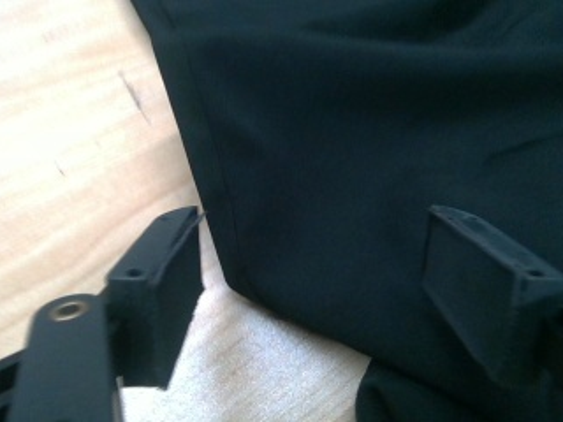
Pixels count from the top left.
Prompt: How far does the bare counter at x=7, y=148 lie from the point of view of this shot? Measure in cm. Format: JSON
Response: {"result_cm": 16.7}

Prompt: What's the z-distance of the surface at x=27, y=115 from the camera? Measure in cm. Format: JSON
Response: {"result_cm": 17.7}

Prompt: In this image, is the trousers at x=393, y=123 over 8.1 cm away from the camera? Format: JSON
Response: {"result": true}

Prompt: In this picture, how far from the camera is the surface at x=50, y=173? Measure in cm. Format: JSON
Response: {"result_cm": 16.0}

